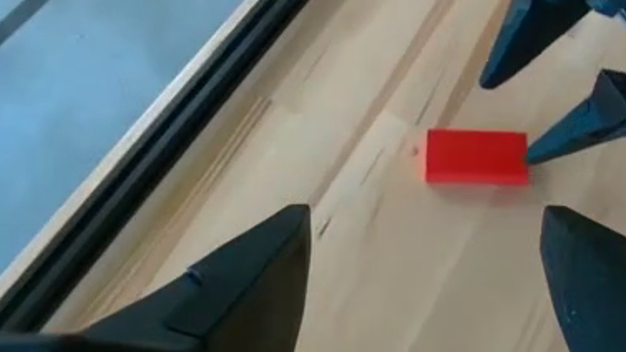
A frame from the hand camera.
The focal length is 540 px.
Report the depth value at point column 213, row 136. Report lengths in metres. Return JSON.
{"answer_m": 0.365}
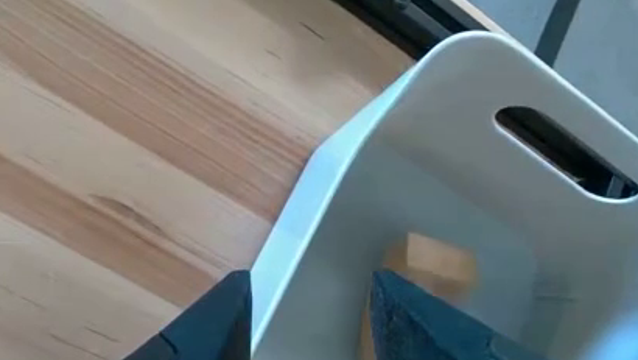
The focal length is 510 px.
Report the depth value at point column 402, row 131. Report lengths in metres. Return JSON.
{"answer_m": 0.206}
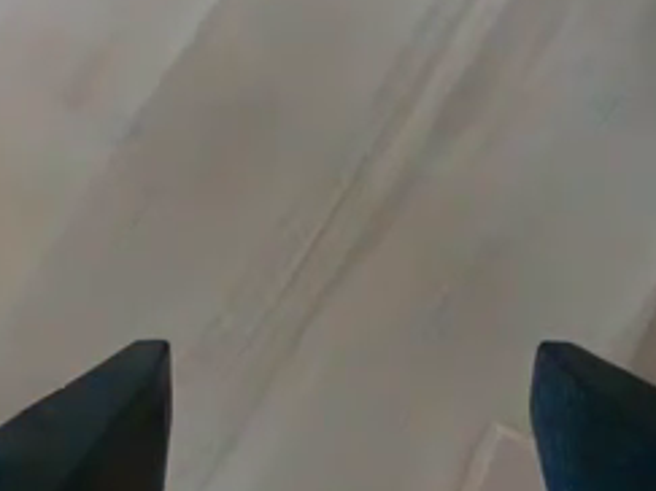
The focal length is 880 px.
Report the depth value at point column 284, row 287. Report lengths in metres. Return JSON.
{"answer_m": 0.228}
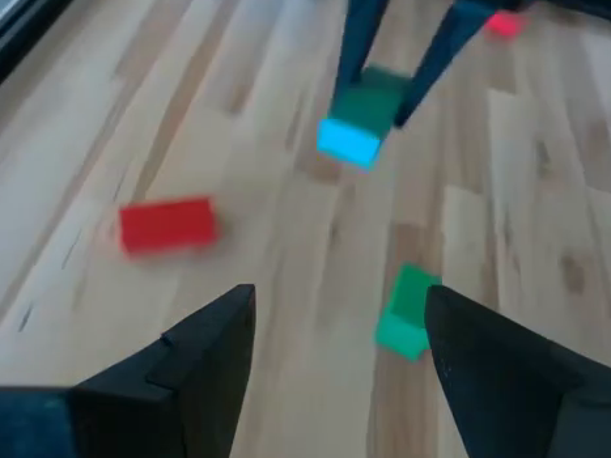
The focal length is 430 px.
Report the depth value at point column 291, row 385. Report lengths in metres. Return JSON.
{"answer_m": 0.255}
